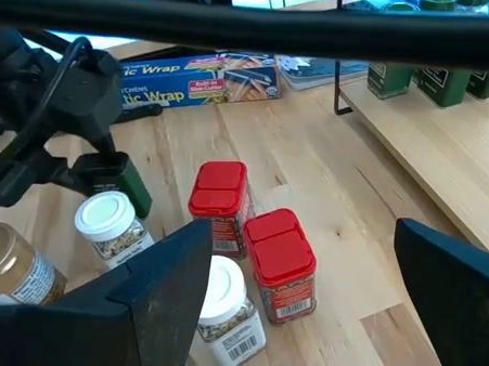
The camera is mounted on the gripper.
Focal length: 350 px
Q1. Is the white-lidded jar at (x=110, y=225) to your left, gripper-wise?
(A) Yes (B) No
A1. A

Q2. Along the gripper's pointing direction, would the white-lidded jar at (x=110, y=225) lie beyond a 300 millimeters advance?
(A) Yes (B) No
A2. B

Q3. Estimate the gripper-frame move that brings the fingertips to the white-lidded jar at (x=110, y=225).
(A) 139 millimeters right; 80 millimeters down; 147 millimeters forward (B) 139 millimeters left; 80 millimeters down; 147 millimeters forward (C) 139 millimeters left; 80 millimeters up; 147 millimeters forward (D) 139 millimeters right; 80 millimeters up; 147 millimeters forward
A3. B

